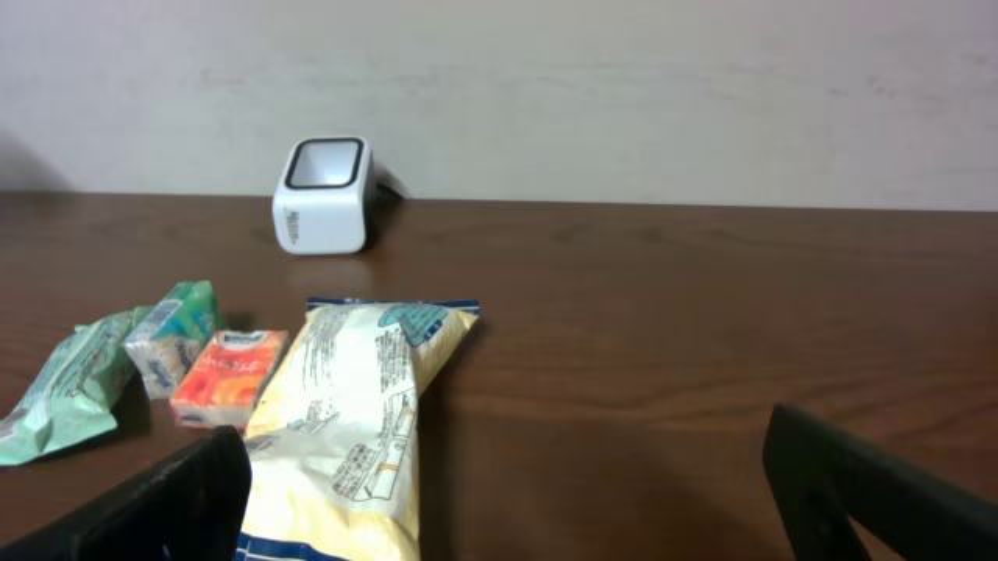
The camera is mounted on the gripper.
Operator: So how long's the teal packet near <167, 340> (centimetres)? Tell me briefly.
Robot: Roughly 7 centimetres.
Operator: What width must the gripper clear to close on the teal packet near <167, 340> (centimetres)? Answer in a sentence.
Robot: My estimate is 4 centimetres.
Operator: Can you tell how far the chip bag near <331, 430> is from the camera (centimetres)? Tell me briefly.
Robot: About 26 centimetres from the camera.
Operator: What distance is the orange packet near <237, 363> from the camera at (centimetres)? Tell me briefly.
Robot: 33 centimetres from the camera.
